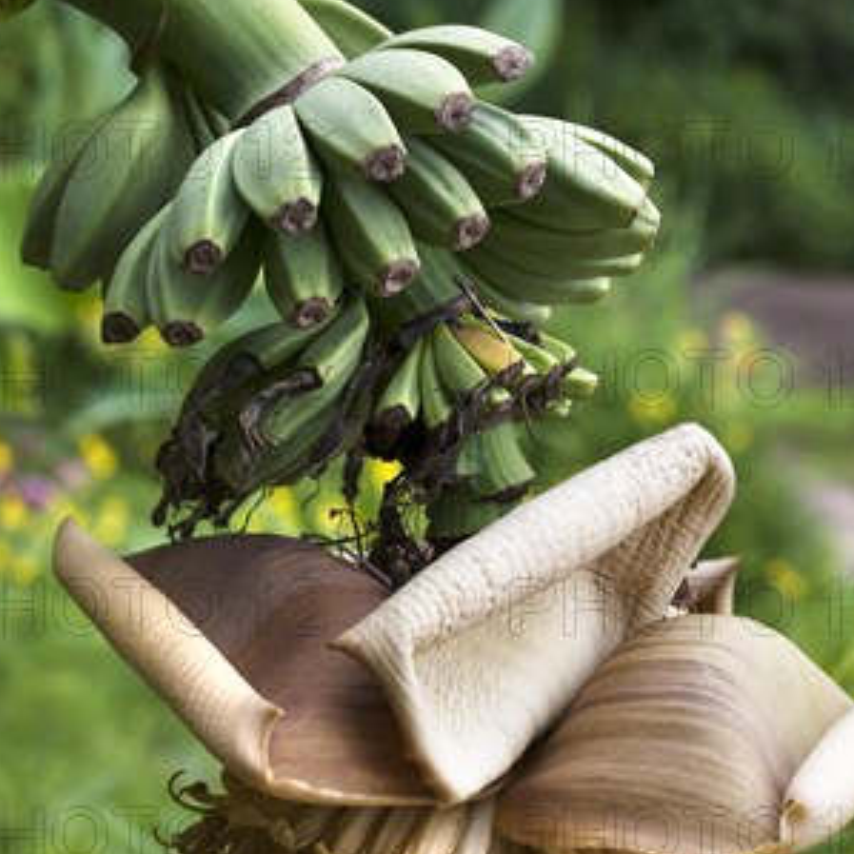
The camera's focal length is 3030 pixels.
1. At what distance from the camera does the banana bunch at (389,195) appear, in m? No need to be exact.
1.3
2. Range to the green banana at (121,178), in m? No need to be exact.
1.3
3. Estimate the distance from the camera to the banana flower at (492,838). (in m) No need to be exact.
1.3
4. Next, the distance between the green banana at (121,178) and the surface at (669,538). (in m) No need to be exact.
0.3
